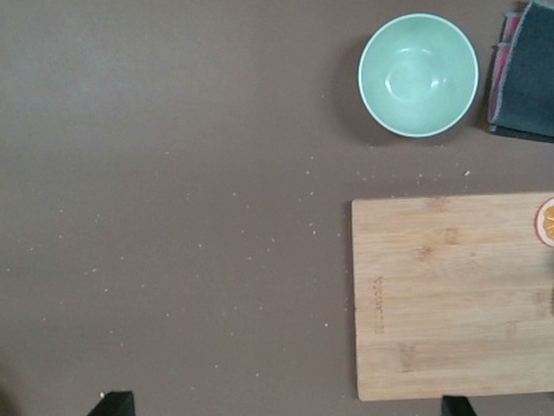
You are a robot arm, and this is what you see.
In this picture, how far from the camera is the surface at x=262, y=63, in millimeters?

570mm.

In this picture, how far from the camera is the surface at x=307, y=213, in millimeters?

587mm.

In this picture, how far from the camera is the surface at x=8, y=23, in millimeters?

588mm.

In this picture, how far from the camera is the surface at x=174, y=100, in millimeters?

584mm.

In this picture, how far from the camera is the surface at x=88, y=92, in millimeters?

591mm.

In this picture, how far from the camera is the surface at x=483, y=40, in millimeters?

546mm.

